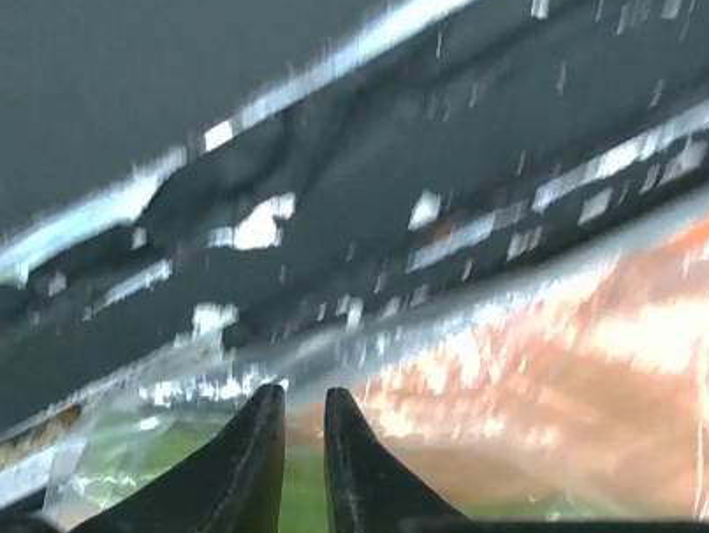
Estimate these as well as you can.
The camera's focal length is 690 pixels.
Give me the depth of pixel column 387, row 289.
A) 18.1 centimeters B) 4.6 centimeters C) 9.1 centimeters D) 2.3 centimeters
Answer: A
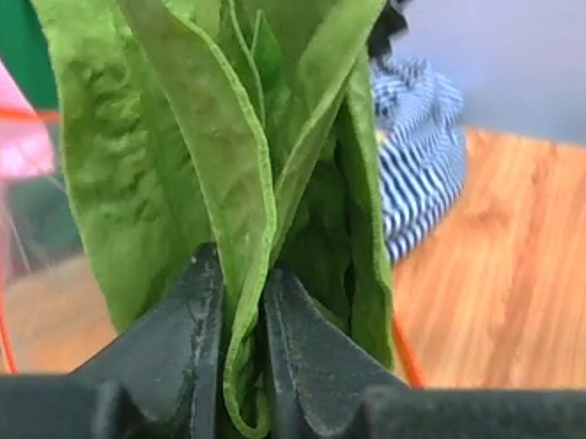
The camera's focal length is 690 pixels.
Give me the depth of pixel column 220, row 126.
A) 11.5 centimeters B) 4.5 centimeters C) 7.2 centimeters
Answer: A
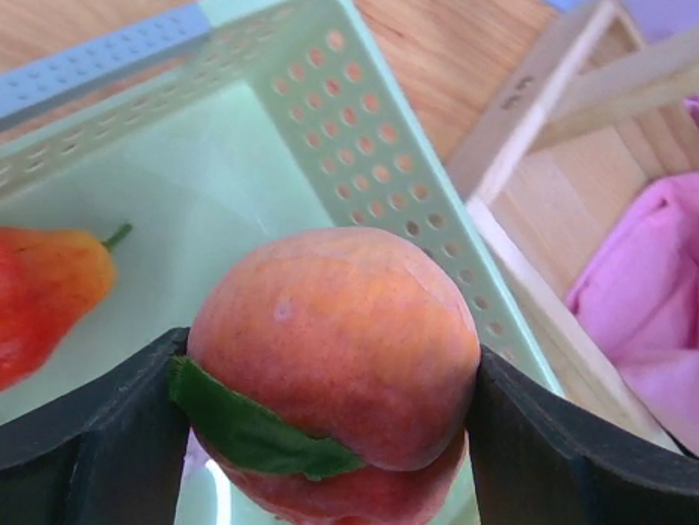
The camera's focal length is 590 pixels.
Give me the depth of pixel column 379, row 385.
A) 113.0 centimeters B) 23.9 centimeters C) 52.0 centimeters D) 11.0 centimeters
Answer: D
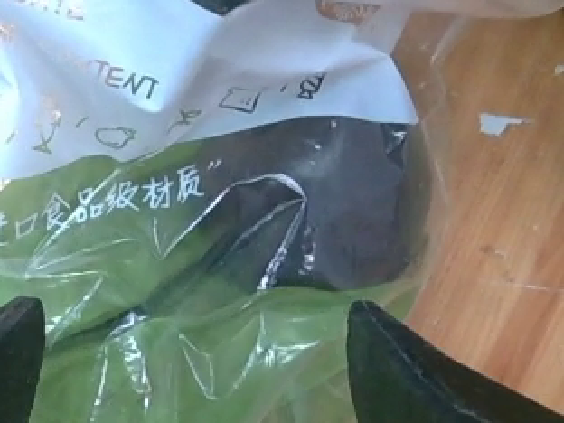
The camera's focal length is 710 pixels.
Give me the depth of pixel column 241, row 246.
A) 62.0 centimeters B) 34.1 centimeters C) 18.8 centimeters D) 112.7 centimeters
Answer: C
